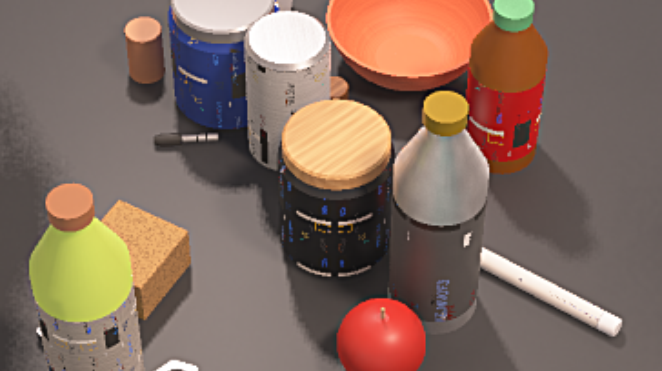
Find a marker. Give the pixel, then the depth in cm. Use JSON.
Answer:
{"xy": [550, 293], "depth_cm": 131.7}

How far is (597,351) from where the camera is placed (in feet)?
4.257

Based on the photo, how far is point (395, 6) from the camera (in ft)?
4.983

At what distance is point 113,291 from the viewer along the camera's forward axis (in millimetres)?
1153

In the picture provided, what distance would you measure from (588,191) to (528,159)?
5.4 cm

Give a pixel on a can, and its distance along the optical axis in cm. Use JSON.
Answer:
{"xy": [282, 77], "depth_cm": 132.8}

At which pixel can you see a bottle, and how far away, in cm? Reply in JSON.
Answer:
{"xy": [506, 86], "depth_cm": 133.9}

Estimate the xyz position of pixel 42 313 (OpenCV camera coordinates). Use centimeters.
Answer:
(-19.1, 8.5, 117.2)

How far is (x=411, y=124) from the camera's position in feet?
4.755

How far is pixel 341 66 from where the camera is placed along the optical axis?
58.84 inches

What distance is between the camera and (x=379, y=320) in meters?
1.242

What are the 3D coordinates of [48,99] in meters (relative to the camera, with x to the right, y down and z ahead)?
(-0.236, -0.072, 1.468)

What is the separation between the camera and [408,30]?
1517 millimetres

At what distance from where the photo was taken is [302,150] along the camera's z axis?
4.183ft
